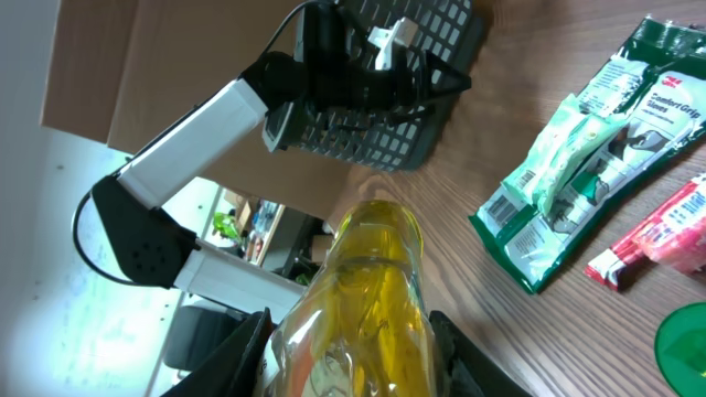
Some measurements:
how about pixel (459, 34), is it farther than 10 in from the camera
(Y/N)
Y
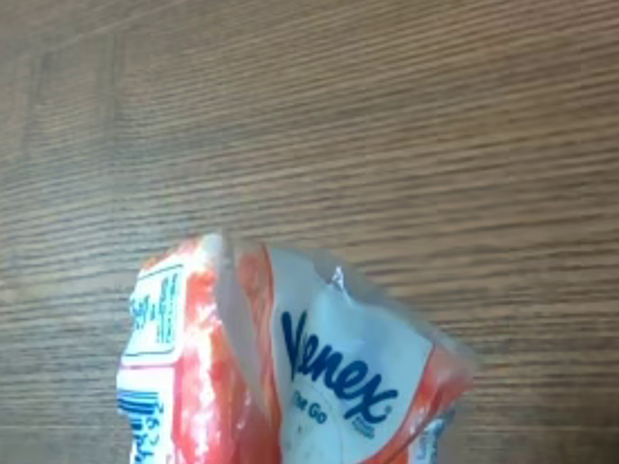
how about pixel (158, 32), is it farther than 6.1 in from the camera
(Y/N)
Y
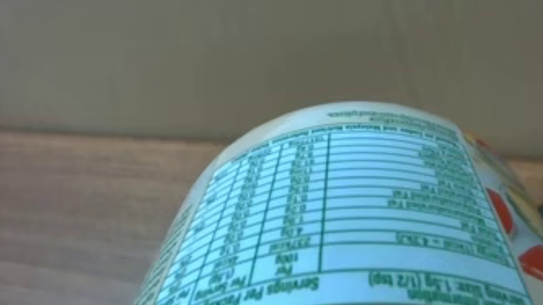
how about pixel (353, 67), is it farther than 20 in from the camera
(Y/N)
N
